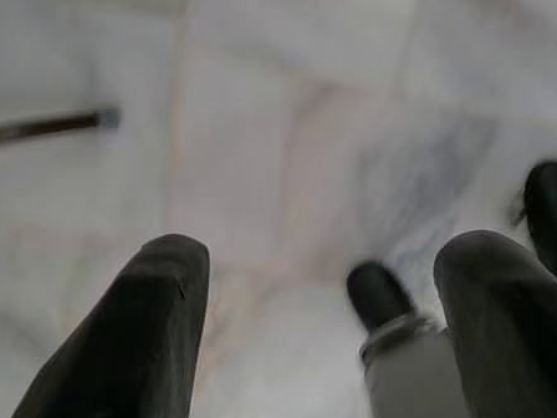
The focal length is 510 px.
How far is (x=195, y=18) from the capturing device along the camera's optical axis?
24.69 inches

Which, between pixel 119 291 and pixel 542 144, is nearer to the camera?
pixel 119 291

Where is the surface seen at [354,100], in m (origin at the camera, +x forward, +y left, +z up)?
(0.624, -0.096, 0.135)

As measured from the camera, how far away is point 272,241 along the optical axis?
0.638 m

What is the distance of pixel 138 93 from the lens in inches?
24.97

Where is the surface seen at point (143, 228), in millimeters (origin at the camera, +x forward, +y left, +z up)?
(644, 170, -24)

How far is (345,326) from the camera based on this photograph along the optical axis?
0.642 metres

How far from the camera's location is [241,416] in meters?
0.659

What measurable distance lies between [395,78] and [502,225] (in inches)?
8.96

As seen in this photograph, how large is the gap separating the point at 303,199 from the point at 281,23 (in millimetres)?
218

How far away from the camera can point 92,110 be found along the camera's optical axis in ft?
2.087

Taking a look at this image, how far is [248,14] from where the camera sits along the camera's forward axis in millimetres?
625

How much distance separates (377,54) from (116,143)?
0.343m

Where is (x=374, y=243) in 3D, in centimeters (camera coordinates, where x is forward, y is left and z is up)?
(63.3, -12.3, -4.3)

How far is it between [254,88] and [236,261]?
8.56 inches

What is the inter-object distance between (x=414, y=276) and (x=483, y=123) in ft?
0.684

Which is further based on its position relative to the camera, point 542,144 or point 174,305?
point 542,144

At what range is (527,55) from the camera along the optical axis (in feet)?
2.018

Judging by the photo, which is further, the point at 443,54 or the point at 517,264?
the point at 443,54

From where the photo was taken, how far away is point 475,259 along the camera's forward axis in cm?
8.8

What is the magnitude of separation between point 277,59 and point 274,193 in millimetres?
165
